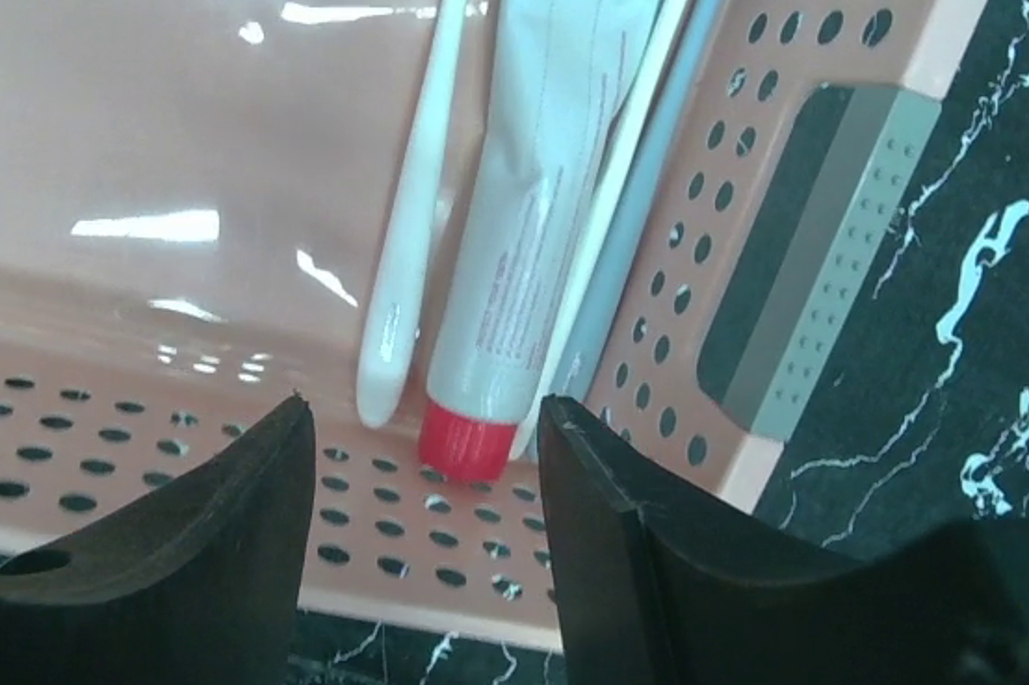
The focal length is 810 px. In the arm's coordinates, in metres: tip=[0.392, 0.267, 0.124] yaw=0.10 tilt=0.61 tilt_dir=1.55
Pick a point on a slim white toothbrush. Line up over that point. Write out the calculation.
Slim white toothbrush: pixel (405, 249)
Spot straight below the gripper: (379, 281)
Gap right in the picture ≈ 0.008 m
Gap up in the picture ≈ 0.009 m
Picture right, in the arm's axes = (cos(yaw), sin(yaw)) = (cos(0.10), sin(0.10)) = (0.995, 0.100)
Picture up, in the arm's axes = (-sin(yaw), cos(yaw)) = (-0.100, 0.995)
Move = gap right × picture right + gap up × picture up = 0.008 × (0.995, 0.100) + 0.009 × (-0.100, 0.995) = (0.007, 0.010) m
New position = tip + move = (0.392, 0.267) + (0.007, 0.010) = (0.399, 0.277) m
Length of the move = √(0.007² + 0.010²) = 0.012 m
Already lined up (within 0.02 m)? 0.012 < 0.02, so yes
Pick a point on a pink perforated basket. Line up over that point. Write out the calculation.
Pink perforated basket: pixel (39, 65)
Spot straight below the gripper: (379, 281)
Gap right in the picture ≈ -0.090 m
Gap up in the picture ≈ 0.062 m
Picture right, in the arm's axes = (cos(yaw), sin(yaw)) = (cos(0.10), sin(0.10)) = (0.995, 0.100)
Picture up, in the arm's axes = (-sin(yaw), cos(yaw)) = (-0.100, 0.995)
Move = gap right × picture right + gap up × picture up = -0.090 × (0.995, 0.100) + 0.062 × (-0.100, 0.995) = (-0.096, 0.053) m
New position = tip + move = (0.392, 0.267) + (-0.096, 0.053) = (0.296, 0.320) m
Length of the move = √((-0.096)² + 0.053²) = 0.110 m
Already lined up (within 0.02 m)? 0.110 ≥ 0.02, so no
